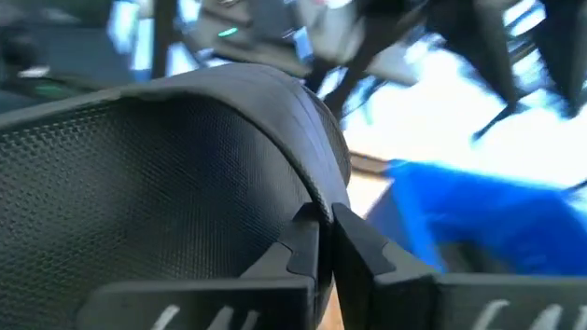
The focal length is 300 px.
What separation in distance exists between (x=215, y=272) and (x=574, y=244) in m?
0.768

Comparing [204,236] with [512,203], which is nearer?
[204,236]

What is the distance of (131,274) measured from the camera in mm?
137

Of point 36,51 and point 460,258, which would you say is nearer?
point 36,51

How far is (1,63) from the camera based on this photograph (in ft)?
1.775

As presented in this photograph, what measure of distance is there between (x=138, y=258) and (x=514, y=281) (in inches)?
5.74

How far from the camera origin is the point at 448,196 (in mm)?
614

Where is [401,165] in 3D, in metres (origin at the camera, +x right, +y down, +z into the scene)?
(0.195, 0.001, 0.542)

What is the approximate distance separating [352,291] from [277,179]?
0.318 feet

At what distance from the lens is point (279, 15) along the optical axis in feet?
3.805

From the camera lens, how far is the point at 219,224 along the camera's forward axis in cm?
15.6

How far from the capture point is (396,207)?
481 mm

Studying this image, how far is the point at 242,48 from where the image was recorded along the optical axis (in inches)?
35.85

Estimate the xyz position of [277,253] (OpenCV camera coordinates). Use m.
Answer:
(-0.004, 0.020, 0.069)

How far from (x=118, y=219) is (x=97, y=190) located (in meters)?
0.016

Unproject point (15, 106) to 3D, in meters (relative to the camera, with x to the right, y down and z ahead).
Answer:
(-0.536, -0.112, 0.586)

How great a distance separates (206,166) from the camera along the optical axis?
0.156m

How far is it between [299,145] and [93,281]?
0.108 metres

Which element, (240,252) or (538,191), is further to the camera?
(538,191)

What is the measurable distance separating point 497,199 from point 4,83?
100.2 cm

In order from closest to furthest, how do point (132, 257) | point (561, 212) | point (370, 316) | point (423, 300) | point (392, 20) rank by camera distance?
point (423, 300), point (370, 316), point (132, 257), point (392, 20), point (561, 212)

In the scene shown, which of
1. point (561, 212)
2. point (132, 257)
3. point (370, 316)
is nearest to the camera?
point (370, 316)

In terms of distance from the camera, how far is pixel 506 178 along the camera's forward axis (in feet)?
1.987
